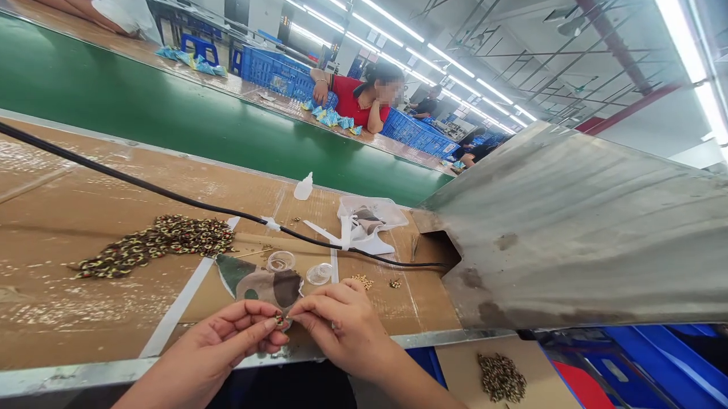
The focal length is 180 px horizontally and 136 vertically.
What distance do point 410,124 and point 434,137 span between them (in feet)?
0.816

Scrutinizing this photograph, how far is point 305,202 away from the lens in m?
0.424

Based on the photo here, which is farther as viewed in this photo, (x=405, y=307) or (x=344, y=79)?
(x=344, y=79)

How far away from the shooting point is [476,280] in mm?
374

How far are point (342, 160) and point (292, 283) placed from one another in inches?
55.96

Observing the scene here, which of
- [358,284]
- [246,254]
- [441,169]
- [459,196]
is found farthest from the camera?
[441,169]

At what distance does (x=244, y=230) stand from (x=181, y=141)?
84.7 cm

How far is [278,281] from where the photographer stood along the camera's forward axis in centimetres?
26.2

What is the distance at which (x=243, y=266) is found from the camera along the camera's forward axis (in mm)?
252

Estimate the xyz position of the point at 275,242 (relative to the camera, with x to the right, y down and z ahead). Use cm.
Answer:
(-15.7, 8.9, 31.4)

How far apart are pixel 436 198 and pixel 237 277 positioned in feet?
1.669

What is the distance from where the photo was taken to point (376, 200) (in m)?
0.506

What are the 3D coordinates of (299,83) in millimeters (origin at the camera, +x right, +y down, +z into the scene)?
(-369, -910, 1005)

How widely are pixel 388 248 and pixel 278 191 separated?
30.3 cm

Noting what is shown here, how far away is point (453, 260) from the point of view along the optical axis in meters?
0.498

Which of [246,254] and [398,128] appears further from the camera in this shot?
[398,128]

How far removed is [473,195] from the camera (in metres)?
0.441

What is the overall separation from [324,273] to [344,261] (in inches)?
2.99

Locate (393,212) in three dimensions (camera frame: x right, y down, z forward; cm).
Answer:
(8.3, 3.2, 52.1)

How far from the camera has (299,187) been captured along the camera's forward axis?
40.0cm

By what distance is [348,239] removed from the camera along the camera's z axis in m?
0.337

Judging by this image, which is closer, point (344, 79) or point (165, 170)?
point (165, 170)

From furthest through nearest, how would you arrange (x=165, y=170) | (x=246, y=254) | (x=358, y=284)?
1. (x=165, y=170)
2. (x=246, y=254)
3. (x=358, y=284)
